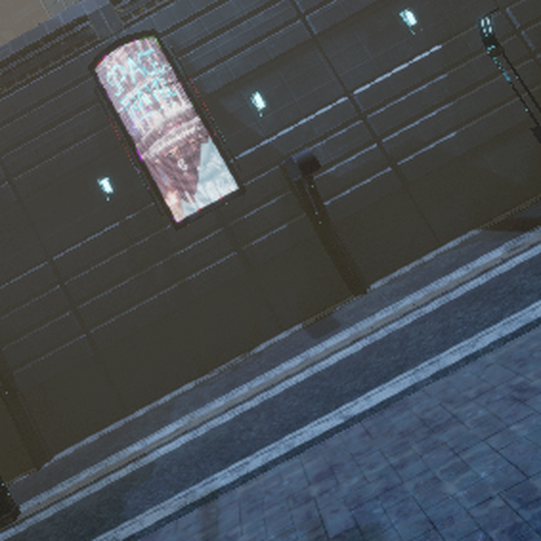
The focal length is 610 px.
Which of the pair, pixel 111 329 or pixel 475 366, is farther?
pixel 111 329

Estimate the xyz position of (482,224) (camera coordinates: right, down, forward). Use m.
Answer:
(6.83, -1.80, 22.17)

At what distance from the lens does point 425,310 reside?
54.1ft

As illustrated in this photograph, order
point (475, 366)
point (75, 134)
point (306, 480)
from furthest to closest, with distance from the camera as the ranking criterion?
point (75, 134), point (475, 366), point (306, 480)

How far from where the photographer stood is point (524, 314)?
13.2m

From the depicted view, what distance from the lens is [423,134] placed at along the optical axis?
21617mm

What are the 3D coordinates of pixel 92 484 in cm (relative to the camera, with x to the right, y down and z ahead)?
(-472, 536, 1659)

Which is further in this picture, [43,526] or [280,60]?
[280,60]

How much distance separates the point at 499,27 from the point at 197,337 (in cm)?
1484

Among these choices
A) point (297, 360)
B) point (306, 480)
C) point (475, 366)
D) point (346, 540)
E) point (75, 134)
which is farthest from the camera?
point (75, 134)

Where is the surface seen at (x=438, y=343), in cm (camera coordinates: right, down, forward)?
(328, 130, 1402)

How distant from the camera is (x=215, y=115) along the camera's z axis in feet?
69.2

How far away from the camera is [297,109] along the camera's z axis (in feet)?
70.1

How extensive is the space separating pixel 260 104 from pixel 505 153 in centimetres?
836

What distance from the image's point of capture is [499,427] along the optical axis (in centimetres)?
990

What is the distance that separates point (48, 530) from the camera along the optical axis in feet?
48.8

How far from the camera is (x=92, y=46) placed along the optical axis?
20.6 m

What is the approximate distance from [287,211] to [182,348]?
5.93 metres

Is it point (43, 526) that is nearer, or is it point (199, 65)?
point (43, 526)

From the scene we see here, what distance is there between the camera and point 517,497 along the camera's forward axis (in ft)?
27.3

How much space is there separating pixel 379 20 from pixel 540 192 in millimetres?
7892

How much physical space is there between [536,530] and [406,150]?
51.2 ft

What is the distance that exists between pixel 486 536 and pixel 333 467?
3.46m
